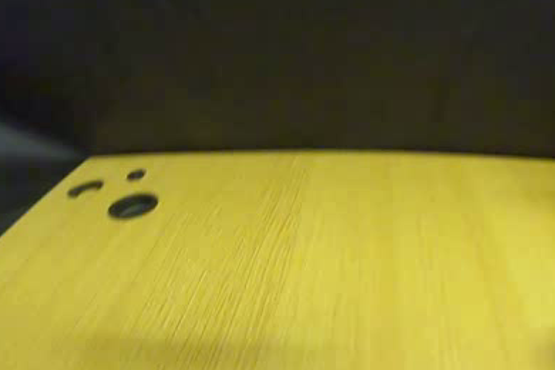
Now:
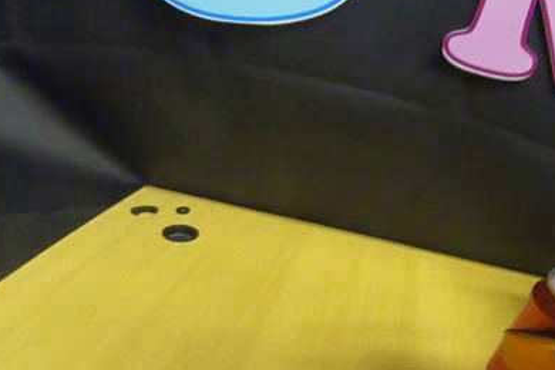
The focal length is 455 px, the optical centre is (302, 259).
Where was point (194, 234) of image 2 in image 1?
[152, 202]
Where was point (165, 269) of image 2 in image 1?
[120, 257]
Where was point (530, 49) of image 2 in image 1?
out of view
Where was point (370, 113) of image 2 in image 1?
out of view
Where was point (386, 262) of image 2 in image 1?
[434, 188]
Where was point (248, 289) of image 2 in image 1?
[249, 269]
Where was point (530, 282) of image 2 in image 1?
out of view
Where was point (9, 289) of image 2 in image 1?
out of view
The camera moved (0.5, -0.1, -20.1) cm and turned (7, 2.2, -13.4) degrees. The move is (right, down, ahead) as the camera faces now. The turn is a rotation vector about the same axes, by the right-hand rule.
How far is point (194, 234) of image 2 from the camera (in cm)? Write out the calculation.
In image 1: (152, 202)
Lens distortion: too large to triangulate
Depth ≈ 64.8 cm
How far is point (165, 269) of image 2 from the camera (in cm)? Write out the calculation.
In image 1: (120, 257)
Lens distortion: too large to triangulate
Depth ≈ 55.8 cm
